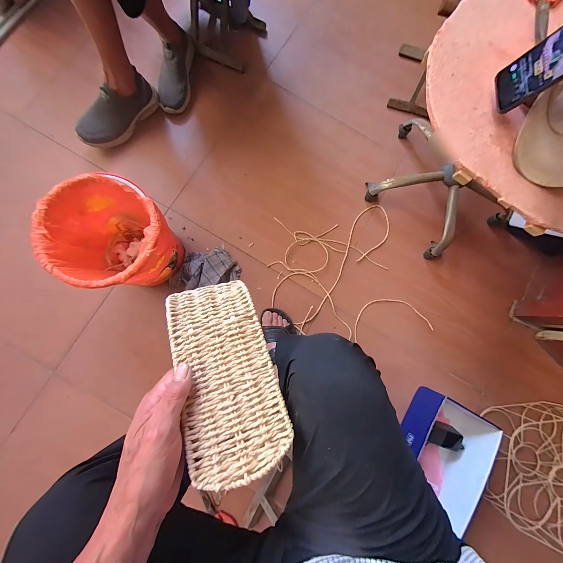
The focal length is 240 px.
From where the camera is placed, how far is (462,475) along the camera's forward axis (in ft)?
2.20

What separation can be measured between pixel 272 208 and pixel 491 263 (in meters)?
0.78

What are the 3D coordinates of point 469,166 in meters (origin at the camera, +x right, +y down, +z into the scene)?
(0.342, -0.208, 0.431)

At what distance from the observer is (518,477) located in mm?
730

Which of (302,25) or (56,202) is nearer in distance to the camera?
(56,202)

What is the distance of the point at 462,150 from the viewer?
0.43 meters

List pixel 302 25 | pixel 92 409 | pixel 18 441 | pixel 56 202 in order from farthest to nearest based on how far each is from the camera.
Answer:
pixel 302 25
pixel 92 409
pixel 18 441
pixel 56 202

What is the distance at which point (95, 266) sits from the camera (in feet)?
2.20

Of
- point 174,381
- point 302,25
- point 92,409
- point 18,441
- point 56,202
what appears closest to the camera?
point 174,381

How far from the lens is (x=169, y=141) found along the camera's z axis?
0.82 meters

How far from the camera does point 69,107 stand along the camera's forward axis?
0.90 m

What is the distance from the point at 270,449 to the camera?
10.58 inches

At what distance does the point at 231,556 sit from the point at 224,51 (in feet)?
4.27

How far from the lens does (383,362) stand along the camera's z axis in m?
0.76

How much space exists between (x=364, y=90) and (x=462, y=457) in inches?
49.13

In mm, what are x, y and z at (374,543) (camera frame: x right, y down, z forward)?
(114, 321, 291)

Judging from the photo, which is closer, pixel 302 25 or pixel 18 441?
pixel 18 441

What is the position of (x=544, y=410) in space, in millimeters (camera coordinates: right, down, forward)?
(836, 411, 754)

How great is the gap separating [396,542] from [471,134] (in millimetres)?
635

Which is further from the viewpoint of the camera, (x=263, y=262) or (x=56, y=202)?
(x=263, y=262)

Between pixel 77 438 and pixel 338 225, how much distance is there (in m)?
1.08

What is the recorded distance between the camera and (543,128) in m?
0.42

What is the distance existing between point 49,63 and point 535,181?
58.98 inches
